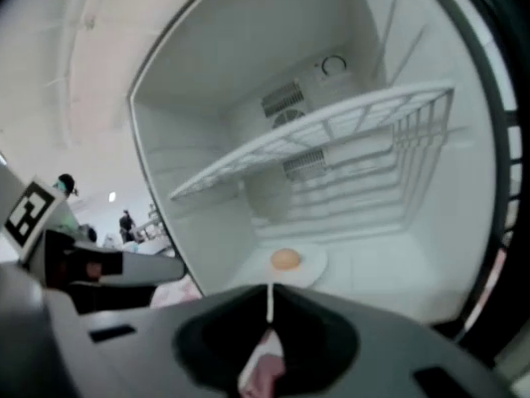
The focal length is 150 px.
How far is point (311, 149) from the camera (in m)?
0.28
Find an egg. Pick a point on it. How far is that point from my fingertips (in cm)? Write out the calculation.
Where the fingertips would meet: at (259, 283), depth ≈ 10.7 cm
Egg: at (285, 257), depth ≈ 26.9 cm
Forward = object depth − fingertip depth = 26.9 − 10.7 = 16.2 cm
Right of the fingertips ≈ 3.8 cm
Down from the fingertips ≈ 2.9 cm
Distance = √(forward² + right² + down²) = √(16.2² + 3.8² + 2.9²) = 16.9 cm
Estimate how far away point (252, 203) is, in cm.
38.2
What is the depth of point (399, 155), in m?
0.19
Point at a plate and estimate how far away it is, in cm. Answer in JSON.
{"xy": [308, 268], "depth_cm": 26.0}
